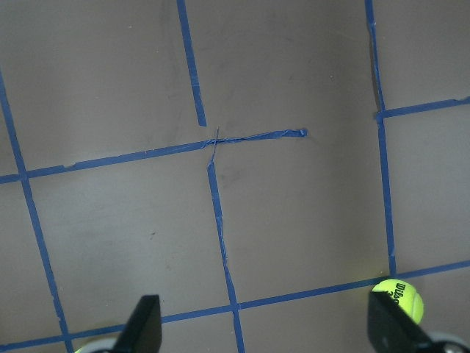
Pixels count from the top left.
To reach the tennis ball at [402, 292], the hand has to go right.
Looking through the camera, the tennis ball at [402, 292] is about 449 mm away.
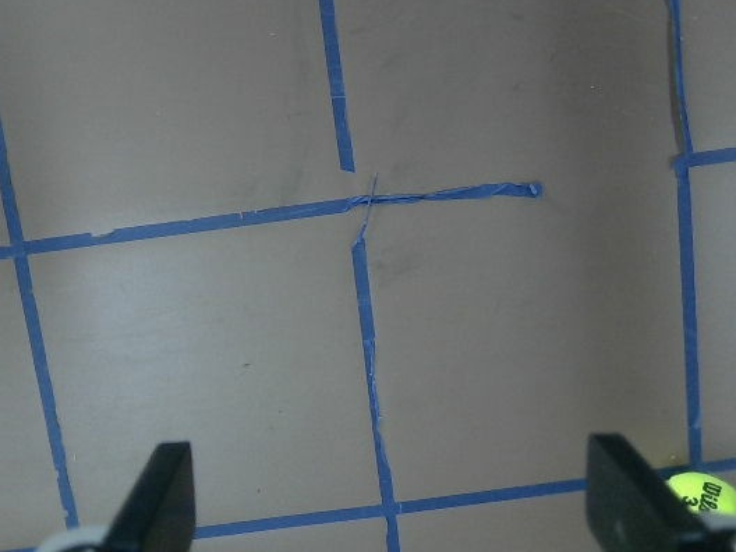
To reach the tennis ball at [704, 492], the hand has to go right.
Looking through the camera, the tennis ball at [704, 492] is about 449 mm away.
